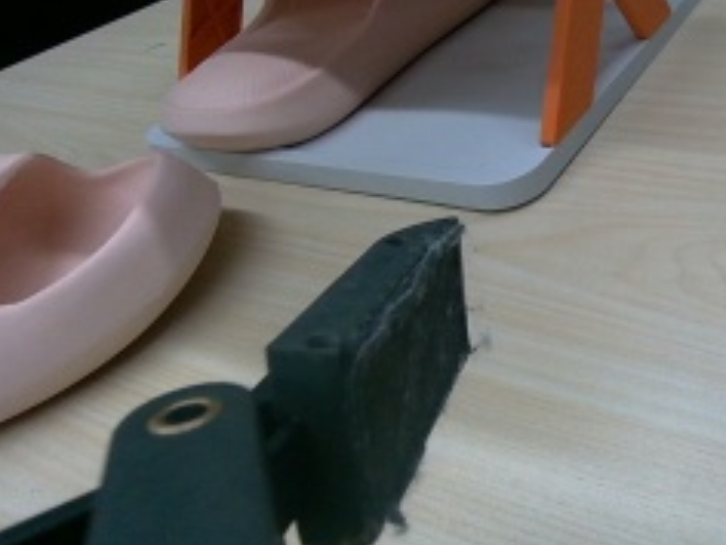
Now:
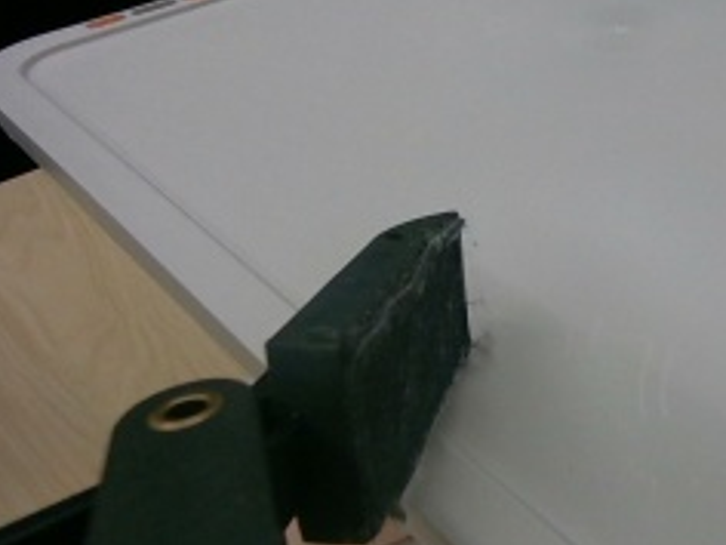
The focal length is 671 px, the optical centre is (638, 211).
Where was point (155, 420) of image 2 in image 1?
on the gripper
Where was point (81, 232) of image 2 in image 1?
out of view
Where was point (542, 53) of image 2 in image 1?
out of view
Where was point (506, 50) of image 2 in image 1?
out of view
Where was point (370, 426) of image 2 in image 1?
on the gripper
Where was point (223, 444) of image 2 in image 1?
on the gripper
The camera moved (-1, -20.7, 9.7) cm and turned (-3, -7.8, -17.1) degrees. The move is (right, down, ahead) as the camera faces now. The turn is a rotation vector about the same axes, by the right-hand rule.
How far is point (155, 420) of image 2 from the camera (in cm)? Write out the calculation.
Same point in image 1: it moves with the camera, so can't triangulate
Depth by eye ≈ 5.8 cm
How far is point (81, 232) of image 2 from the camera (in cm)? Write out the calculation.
Same point in image 1: out of view, so can't triangulate
Depth by eye ≈ 37.9 cm
